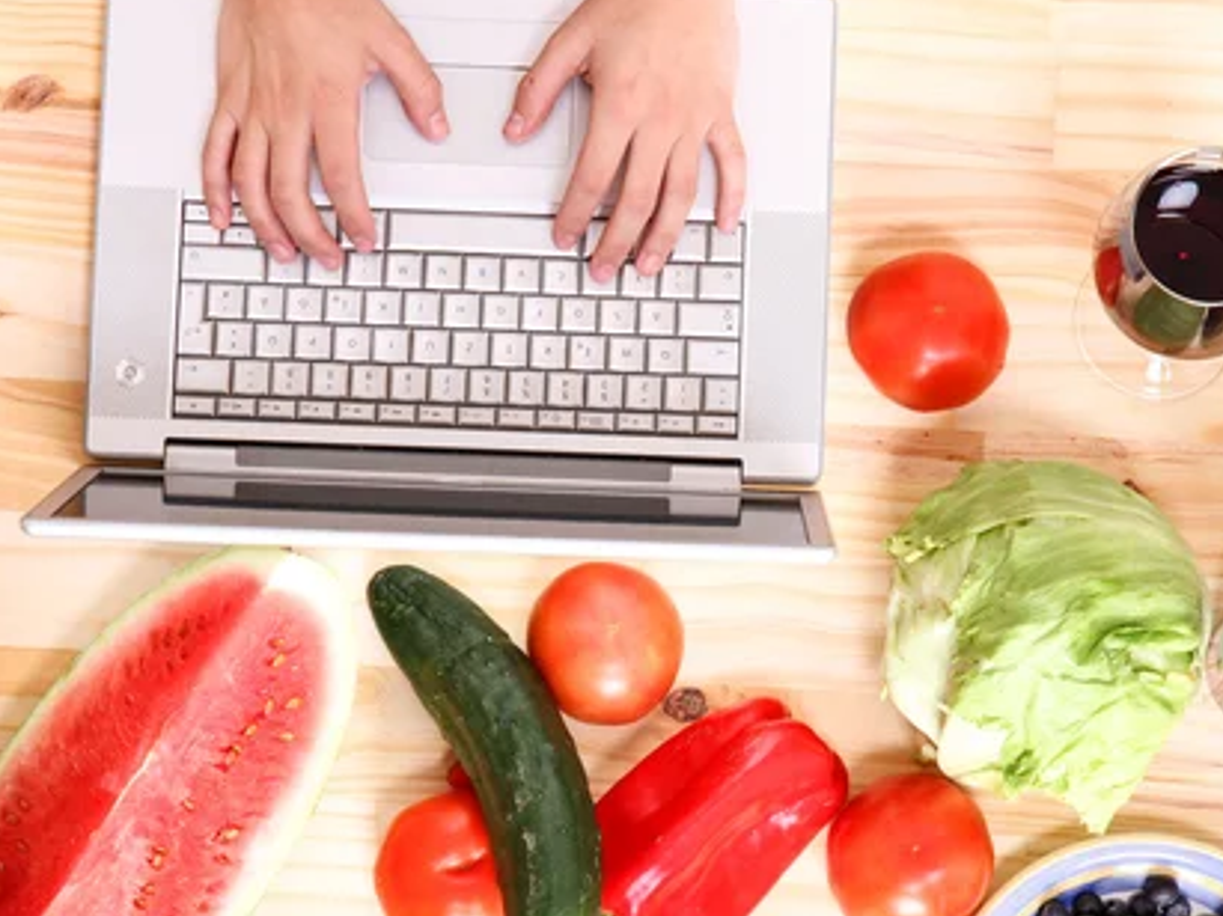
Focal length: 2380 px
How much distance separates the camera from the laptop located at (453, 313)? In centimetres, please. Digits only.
116.1
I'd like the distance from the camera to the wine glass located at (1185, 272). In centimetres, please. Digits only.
110.3
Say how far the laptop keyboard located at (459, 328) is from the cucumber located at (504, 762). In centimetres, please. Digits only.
21.2
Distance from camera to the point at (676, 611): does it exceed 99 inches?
No
